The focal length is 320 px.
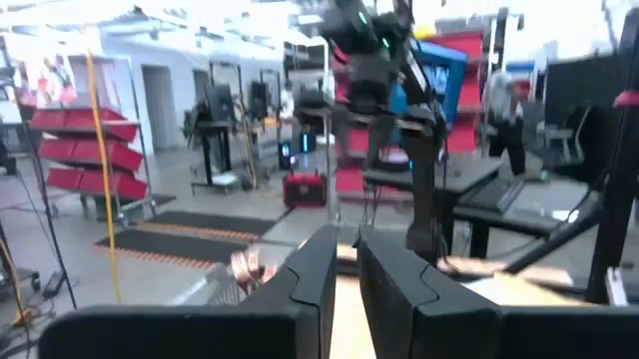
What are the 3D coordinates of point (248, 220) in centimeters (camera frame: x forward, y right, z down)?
(358.5, -81.8, 42.3)

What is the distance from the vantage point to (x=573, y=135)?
3298 millimetres

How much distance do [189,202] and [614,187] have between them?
4242mm

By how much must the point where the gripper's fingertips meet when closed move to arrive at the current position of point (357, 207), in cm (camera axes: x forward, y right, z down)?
(294.4, 32.8, 21.8)

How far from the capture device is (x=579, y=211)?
709mm

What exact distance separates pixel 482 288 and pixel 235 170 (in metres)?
4.67

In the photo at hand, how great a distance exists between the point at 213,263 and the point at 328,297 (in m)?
2.82

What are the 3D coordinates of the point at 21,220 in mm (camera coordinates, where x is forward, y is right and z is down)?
(3563, -3349, 426)

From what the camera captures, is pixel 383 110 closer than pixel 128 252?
Yes

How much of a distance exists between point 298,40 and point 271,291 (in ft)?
18.89

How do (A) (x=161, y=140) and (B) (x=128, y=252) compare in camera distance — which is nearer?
(B) (x=128, y=252)

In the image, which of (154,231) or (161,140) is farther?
(161,140)

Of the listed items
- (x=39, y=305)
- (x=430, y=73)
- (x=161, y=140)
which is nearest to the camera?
(x=430, y=73)

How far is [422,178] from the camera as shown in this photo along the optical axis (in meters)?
0.72

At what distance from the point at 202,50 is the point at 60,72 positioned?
2.30m

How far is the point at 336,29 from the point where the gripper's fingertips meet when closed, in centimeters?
37.7

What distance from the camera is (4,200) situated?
3.72m

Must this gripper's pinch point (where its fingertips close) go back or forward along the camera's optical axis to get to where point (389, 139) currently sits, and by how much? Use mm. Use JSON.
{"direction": "forward", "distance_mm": 337}

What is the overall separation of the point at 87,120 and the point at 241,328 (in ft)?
13.31

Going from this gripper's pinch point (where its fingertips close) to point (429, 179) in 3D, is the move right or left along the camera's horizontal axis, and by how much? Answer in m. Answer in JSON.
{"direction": "right", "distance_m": 0.227}

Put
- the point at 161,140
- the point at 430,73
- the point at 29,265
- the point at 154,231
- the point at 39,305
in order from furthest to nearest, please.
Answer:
the point at 161,140 → the point at 154,231 → the point at 29,265 → the point at 39,305 → the point at 430,73

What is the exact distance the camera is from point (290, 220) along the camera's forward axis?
355.8 centimetres

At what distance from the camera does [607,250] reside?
26.55 inches

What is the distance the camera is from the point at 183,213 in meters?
3.83

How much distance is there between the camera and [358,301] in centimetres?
75.7

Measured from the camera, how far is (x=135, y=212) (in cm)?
365.6

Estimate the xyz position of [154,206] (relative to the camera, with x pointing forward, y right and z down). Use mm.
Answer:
(3987, -2079, 300)
